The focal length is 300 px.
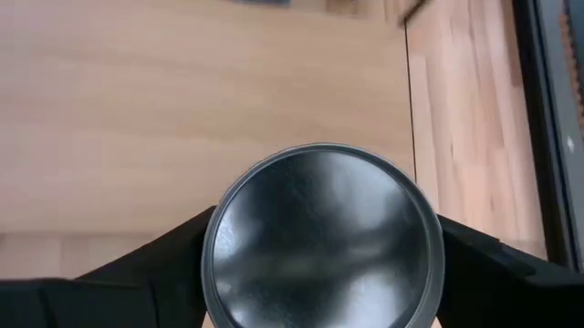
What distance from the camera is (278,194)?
81 millimetres

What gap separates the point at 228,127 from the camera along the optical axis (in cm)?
23.7

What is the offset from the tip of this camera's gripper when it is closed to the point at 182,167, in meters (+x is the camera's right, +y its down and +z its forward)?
(-0.093, -0.018, 0.116)

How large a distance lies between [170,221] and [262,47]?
16.2cm

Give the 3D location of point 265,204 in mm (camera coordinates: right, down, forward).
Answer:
(-7, 11, 81)

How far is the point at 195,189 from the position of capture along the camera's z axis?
225 millimetres

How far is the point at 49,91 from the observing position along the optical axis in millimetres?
217

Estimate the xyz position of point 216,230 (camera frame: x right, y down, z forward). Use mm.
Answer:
(-19, 17, 78)

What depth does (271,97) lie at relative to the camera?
248 millimetres

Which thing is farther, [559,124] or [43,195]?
[559,124]

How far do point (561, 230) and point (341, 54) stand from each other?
0.980 feet

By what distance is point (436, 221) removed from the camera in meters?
0.08

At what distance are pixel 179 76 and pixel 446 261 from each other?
0.23m

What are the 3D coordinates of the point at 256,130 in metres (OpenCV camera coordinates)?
(-0.027, -0.029, 0.241)

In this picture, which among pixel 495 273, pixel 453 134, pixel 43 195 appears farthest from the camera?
pixel 453 134

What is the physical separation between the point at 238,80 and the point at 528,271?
227mm

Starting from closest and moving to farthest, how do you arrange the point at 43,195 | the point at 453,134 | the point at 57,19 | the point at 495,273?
1. the point at 495,273
2. the point at 43,195
3. the point at 57,19
4. the point at 453,134

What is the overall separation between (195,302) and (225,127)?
0.17 m

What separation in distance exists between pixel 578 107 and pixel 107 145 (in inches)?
19.13

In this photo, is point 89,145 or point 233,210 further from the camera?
point 89,145

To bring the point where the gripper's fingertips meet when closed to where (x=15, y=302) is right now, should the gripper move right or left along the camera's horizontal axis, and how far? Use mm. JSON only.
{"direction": "left", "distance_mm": 43}

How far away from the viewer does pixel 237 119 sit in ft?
0.79

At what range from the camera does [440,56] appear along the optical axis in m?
0.34

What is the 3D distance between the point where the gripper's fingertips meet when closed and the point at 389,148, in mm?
170

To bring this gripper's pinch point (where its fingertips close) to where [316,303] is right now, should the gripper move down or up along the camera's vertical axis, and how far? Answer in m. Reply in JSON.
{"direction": "down", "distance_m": 0.018}

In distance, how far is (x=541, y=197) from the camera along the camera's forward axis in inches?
12.87

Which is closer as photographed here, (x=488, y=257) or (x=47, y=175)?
(x=488, y=257)
